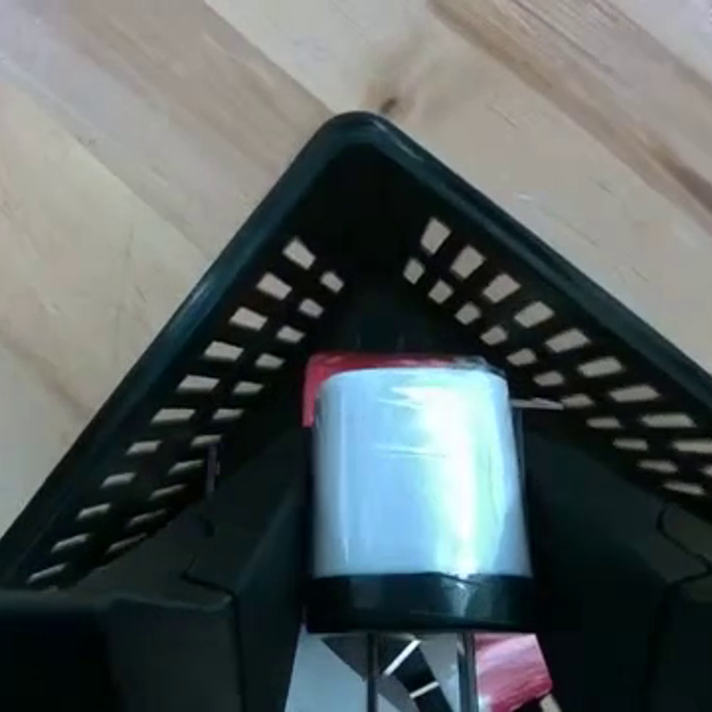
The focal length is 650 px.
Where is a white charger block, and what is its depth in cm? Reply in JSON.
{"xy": [416, 471], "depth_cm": 8.7}
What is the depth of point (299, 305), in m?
0.121
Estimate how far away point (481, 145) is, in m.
0.145
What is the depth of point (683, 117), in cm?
14.2
